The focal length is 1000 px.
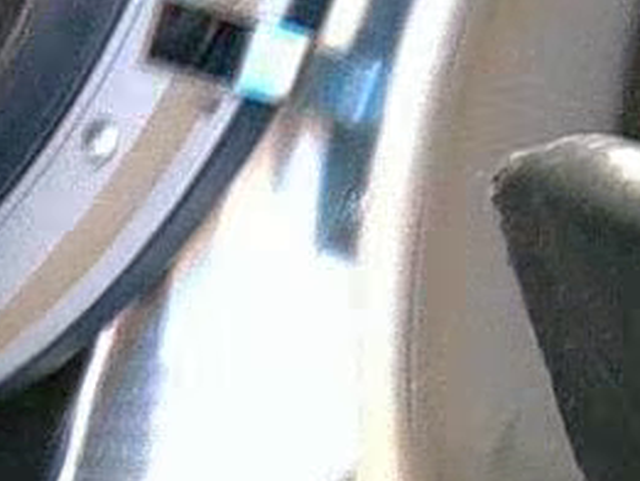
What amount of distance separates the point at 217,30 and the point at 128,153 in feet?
0.131

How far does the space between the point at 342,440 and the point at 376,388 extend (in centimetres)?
1.7

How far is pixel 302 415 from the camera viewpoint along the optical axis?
0.265 metres

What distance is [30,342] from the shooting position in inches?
10.98

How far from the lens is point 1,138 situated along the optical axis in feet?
0.877

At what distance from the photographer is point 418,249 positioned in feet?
0.834

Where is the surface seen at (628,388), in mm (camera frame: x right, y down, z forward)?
(25, 12, 85)

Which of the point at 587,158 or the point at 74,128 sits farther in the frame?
the point at 74,128

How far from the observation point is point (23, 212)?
0.271m

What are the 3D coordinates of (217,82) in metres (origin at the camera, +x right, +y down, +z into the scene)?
(-0.027, -0.041, 0.256)

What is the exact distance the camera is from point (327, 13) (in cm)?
25.0

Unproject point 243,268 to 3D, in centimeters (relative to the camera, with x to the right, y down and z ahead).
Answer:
(-2.1, 0.8, 26.8)

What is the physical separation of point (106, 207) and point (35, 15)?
0.055m

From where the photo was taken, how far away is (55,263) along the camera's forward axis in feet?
0.893

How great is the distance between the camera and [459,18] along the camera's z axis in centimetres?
24.4

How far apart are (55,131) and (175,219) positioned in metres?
0.041

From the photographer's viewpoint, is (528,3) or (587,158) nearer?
(587,158)

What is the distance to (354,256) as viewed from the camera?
10.18 inches

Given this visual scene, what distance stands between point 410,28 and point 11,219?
0.120 m

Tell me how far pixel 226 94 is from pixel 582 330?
178 millimetres
